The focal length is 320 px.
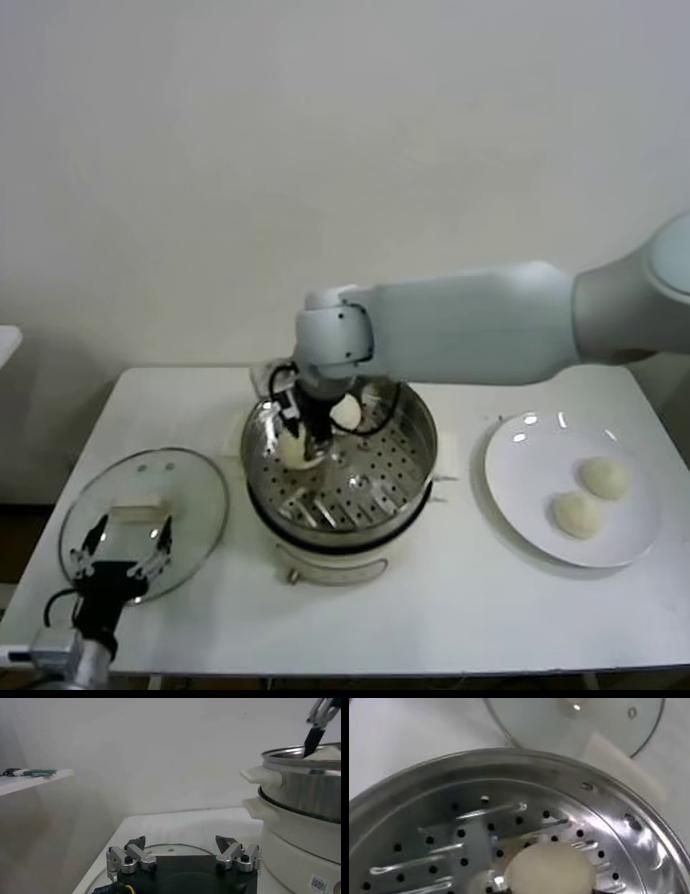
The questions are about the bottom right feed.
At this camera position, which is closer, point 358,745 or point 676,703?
point 358,745

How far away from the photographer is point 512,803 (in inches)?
10.41

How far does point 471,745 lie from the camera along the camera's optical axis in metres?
0.419

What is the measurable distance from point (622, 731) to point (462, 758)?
300 mm

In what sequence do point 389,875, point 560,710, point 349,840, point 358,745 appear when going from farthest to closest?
point 560,710 → point 358,745 → point 389,875 → point 349,840

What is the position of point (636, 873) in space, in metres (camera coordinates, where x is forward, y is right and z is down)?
(0.249, 0.096, 0.063)

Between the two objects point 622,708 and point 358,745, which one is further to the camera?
point 622,708

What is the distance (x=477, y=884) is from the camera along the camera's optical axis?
0.269 meters

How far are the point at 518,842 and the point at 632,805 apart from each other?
0.322ft

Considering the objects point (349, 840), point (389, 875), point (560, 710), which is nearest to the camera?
point (349, 840)

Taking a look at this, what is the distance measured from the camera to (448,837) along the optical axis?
25.6 cm

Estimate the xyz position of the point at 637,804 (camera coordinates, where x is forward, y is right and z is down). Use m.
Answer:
(0.222, 0.085, 0.006)

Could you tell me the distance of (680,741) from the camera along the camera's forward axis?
48.0 cm

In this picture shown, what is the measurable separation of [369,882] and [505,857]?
106 mm

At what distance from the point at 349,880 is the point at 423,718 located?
23.9cm

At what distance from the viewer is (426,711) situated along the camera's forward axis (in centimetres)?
41.3

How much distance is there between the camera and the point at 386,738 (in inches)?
15.74

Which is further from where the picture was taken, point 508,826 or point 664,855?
point 508,826

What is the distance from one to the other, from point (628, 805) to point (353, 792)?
318mm

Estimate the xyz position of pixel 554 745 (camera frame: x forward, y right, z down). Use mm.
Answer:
(437, 49, -68)

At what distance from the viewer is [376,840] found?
238 mm

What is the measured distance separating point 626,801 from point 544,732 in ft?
0.764

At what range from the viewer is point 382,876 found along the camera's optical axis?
0.798 ft
